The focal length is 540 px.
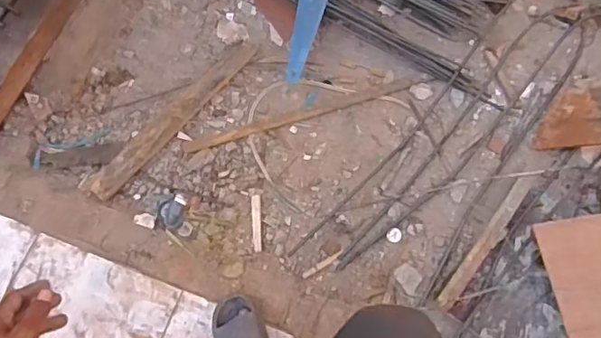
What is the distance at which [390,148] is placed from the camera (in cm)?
154.1

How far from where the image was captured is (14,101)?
4.904 feet

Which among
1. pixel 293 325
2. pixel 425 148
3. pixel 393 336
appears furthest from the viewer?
pixel 425 148

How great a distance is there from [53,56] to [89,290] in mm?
691

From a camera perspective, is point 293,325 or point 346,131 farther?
point 346,131

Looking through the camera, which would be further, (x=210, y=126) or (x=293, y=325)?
(x=210, y=126)

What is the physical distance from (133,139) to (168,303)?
1.498ft

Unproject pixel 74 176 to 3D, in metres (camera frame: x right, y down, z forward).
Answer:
(-0.632, 0.018, 1.513)

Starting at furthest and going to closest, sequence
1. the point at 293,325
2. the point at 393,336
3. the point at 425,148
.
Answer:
the point at 425,148 > the point at 293,325 > the point at 393,336

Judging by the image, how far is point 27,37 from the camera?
1496 mm

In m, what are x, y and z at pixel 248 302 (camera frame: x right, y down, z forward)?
(-0.127, 0.320, 1.347)

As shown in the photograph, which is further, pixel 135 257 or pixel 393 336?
pixel 135 257

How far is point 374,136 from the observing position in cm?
155.8

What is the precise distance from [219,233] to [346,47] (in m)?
0.674

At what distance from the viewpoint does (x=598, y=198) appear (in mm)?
1498

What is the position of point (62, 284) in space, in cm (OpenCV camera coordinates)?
(-60.2, 28.8, 140.1)

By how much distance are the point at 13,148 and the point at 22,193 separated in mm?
132

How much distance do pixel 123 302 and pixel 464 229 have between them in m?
0.925

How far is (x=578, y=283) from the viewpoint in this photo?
4.292 feet

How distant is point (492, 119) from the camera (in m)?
1.562

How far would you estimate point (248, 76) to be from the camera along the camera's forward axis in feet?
5.279

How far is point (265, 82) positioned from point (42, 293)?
1.088 m

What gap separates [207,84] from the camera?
1604 millimetres
